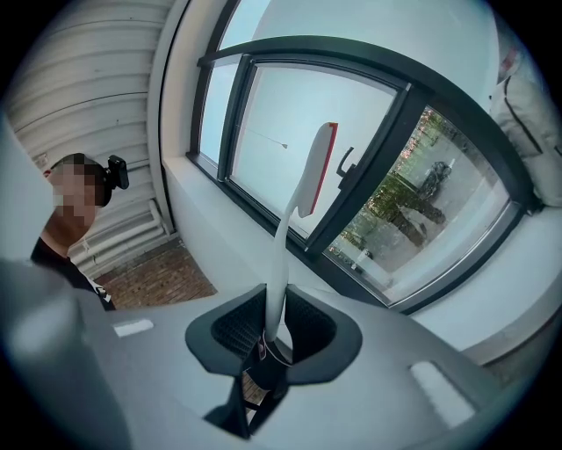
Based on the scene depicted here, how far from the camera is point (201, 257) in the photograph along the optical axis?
3.804 ft

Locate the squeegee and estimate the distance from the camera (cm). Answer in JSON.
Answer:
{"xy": [310, 180], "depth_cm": 11.1}

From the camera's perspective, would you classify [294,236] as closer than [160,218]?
Yes

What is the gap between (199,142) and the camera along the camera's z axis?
1.13 metres

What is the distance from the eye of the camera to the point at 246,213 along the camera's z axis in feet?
2.74

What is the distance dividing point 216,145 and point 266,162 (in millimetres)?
629

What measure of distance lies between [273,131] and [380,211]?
66.6cm

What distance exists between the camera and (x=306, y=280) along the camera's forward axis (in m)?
0.61

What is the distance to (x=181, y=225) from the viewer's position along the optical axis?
1251 millimetres

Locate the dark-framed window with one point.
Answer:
(413, 96)

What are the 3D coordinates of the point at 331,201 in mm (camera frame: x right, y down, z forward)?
(245, -88, 596)

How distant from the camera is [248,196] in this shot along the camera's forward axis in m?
0.84

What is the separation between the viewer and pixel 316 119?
1.615 ft

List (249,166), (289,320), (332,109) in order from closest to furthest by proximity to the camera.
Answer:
(289,320), (332,109), (249,166)

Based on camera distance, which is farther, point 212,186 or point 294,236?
point 212,186

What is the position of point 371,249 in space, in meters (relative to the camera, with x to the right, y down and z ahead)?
(0.473, 0.149, 0.598)

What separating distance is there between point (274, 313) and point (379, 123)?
24.89 inches

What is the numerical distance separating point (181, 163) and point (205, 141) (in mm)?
314

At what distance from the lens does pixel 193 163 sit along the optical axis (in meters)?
1.05
